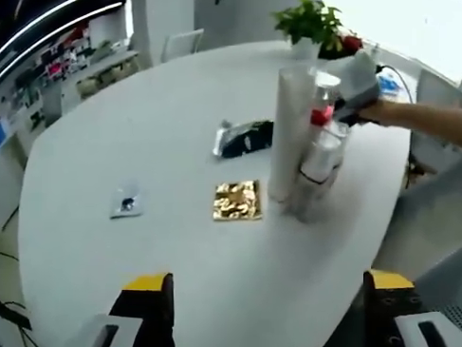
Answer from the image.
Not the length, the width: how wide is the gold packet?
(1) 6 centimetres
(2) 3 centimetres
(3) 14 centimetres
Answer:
1
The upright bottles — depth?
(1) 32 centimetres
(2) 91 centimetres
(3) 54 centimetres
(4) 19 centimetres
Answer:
4
